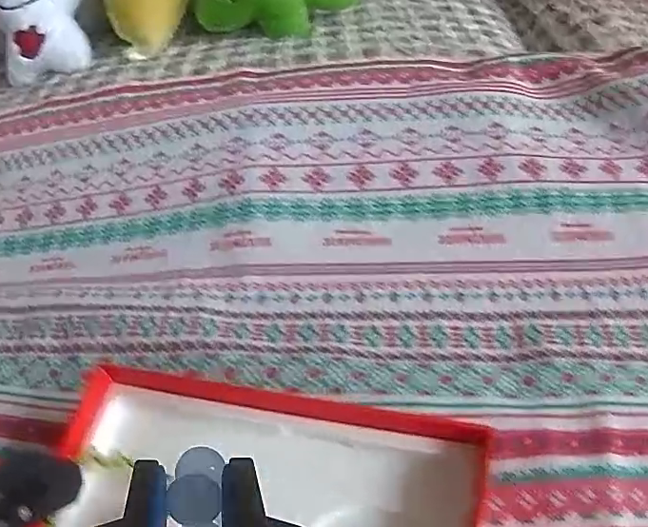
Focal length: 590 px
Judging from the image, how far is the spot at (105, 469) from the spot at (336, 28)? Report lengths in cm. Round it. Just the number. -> 49
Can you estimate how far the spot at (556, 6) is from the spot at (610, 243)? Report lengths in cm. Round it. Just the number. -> 39
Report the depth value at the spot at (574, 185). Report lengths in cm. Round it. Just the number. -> 36
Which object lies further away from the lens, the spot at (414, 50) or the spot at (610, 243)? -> spot at (414, 50)
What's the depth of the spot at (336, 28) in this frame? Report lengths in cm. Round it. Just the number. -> 58
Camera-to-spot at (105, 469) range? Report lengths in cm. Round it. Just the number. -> 24
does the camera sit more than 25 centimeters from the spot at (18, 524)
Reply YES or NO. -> NO
